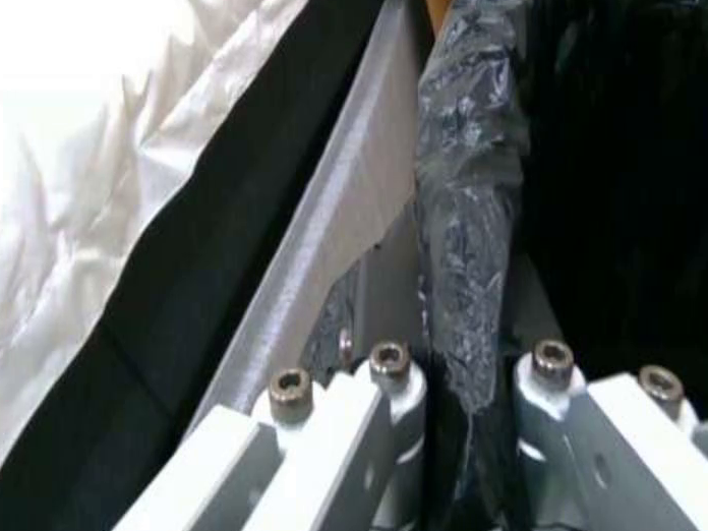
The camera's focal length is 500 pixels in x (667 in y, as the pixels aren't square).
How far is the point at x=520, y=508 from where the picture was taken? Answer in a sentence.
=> From the lens, the point at x=520, y=508 is about 0.089 m away.
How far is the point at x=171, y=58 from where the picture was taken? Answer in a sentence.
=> From the lens, the point at x=171, y=58 is about 0.401 m away.
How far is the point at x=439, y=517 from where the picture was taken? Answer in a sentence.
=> From the lens, the point at x=439, y=517 is about 0.091 m away.
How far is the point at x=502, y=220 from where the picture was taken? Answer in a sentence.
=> From the lens, the point at x=502, y=220 is about 0.100 m away.
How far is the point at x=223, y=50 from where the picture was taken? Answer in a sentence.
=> From the lens, the point at x=223, y=50 is about 0.463 m away.
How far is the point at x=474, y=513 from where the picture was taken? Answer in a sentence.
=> From the lens, the point at x=474, y=513 is about 0.087 m away.
